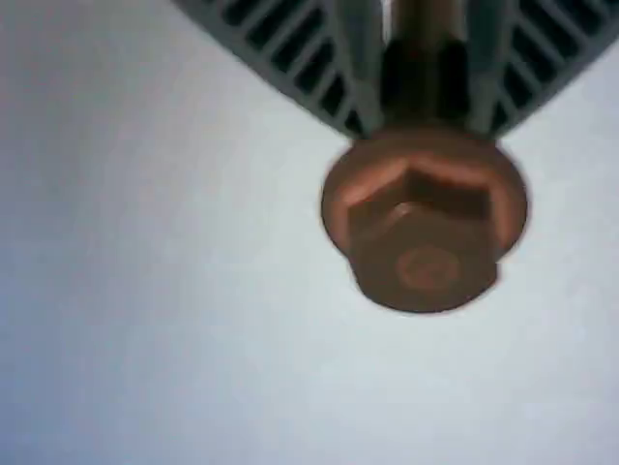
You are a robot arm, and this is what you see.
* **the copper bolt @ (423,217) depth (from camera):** 61 mm
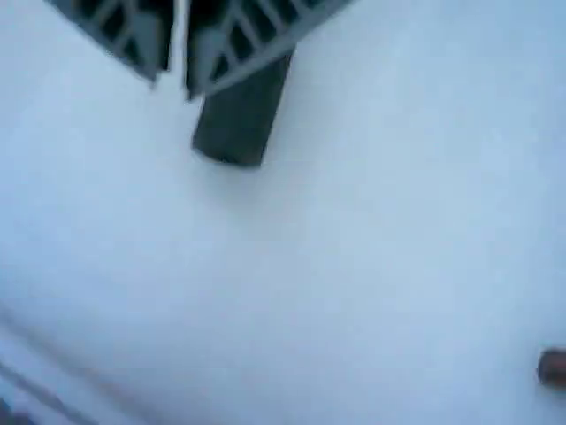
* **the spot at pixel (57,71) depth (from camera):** 245 mm
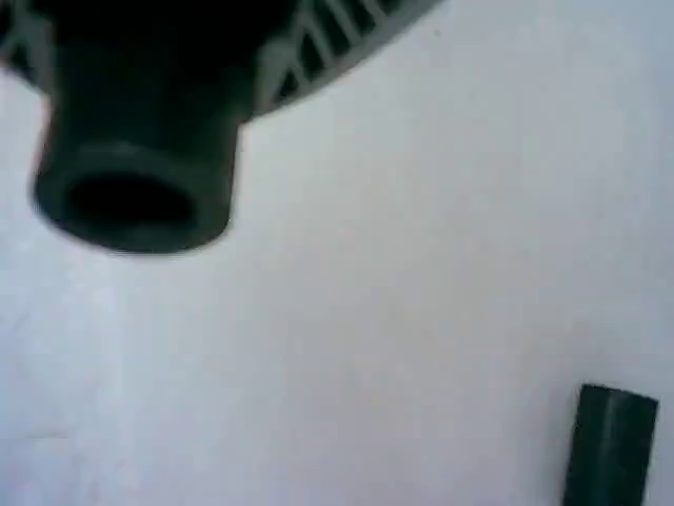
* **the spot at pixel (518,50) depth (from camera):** 228 mm
